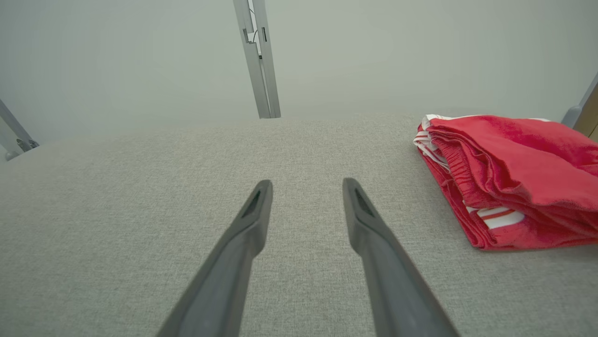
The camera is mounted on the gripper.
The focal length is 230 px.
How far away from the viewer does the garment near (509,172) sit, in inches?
6.7
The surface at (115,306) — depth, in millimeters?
189
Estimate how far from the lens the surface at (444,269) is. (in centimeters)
18.9
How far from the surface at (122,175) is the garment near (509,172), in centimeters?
44.9
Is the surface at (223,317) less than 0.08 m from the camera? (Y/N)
Y.
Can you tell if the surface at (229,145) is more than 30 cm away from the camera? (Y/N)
Y.
